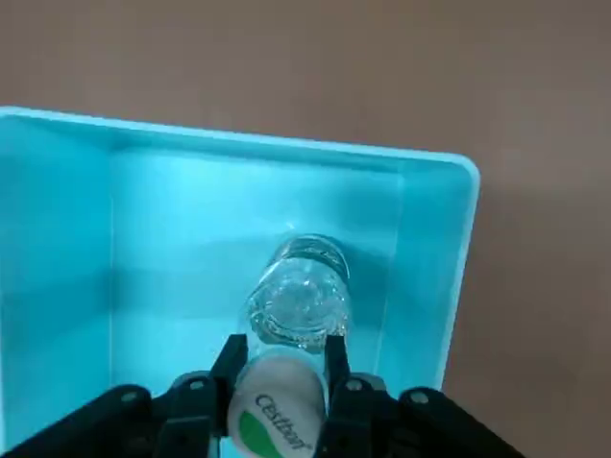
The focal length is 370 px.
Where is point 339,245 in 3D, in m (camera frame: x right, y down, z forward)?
(0.026, 0.013, 0.285)

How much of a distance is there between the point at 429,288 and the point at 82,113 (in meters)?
0.270

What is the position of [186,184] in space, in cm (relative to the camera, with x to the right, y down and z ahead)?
(-8.8, -3.3, 27.8)

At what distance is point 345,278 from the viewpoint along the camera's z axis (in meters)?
0.240

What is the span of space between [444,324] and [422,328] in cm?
3.0

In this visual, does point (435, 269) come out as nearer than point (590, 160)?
Yes

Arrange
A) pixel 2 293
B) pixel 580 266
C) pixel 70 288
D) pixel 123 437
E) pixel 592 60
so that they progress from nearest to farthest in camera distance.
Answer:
pixel 123 437 → pixel 2 293 → pixel 70 288 → pixel 592 60 → pixel 580 266

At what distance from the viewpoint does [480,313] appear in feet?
0.971

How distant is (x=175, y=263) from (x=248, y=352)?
0.160 meters

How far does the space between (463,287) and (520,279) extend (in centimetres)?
4.5

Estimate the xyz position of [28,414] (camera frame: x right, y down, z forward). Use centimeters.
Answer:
(-16.4, 11.0, 21.8)

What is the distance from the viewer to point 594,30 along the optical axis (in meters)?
0.261

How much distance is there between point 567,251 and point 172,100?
32.0 centimetres

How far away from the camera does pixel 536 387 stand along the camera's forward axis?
30.7 centimetres

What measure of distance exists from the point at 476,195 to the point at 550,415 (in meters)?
0.250

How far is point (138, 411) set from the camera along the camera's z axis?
0.325 ft

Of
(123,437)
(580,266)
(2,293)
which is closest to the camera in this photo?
(123,437)

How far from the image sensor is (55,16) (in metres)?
0.260

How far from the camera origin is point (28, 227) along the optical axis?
0.202 meters

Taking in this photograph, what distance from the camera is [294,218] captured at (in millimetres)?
282

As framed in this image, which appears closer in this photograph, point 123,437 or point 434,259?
point 123,437

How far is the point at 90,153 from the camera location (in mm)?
243

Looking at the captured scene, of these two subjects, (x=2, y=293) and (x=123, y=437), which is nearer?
(x=123, y=437)
